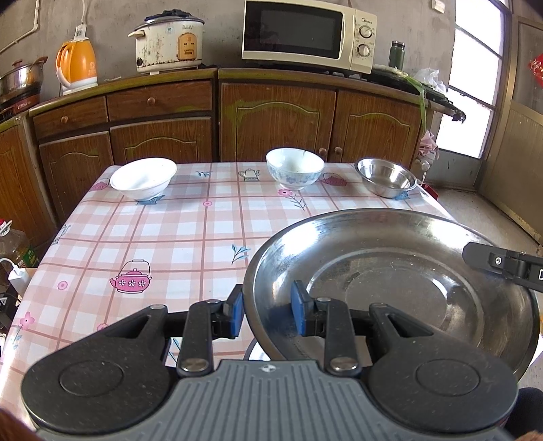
What's the depth to the point at [467, 161], in mm?
=> 1665
What's the range from the camera to the point at [334, 52], in mm?
=> 690
is the point at [131, 205] closer than 1100 mm to the camera
(Y/N)
=> Y.
Depth-wise, which is further back, the point at [337, 309] or the point at [287, 29]?
=> point at [287, 29]
Estimate the camera's range to the point at [434, 254]. Give it in mm.
=> 200
Where along the depth axis is the point at [133, 179], counting from the camera, in mm?
=> 518
The point at [334, 52] to the point at [131, 205], how far, in mm?
=> 794
